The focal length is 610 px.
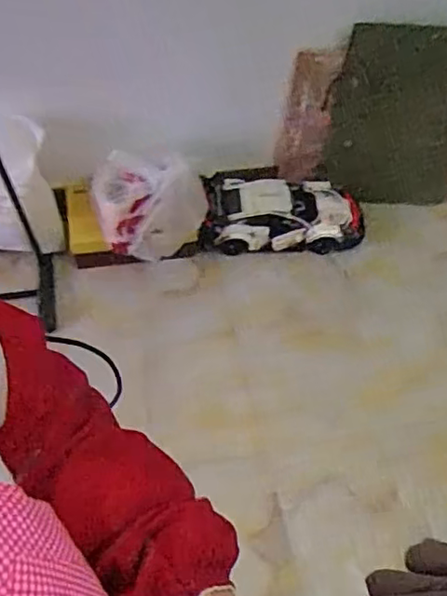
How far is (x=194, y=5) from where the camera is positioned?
97.6 centimetres

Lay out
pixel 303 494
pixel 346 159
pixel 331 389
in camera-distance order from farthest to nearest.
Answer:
pixel 346 159
pixel 331 389
pixel 303 494

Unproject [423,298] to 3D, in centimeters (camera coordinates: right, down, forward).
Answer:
(54.5, 0.2, 165.4)

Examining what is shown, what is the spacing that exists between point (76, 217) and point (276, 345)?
0.598m

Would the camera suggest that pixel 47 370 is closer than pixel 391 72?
Yes

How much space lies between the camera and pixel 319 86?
1.443 m

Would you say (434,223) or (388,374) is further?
(434,223)

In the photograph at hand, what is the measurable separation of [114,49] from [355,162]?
794mm

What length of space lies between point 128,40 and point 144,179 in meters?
0.393

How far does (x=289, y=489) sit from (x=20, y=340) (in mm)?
1088

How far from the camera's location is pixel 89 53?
45.76 inches

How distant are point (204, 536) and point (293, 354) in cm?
122.7

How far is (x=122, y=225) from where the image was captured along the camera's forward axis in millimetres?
1453

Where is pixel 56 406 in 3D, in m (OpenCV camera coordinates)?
(-0.100, 0.065, 0.369)

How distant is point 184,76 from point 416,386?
91.2cm

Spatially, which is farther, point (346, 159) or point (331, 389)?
point (346, 159)

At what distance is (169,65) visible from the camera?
3.767 ft

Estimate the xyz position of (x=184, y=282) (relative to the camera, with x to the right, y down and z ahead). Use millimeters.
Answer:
(-100, -38, 1613)

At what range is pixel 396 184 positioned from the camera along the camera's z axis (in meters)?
1.769

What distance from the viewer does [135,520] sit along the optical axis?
34.0cm

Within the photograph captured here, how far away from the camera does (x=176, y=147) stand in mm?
1403

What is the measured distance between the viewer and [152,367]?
5.049ft

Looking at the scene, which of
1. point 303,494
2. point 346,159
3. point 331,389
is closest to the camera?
point 303,494
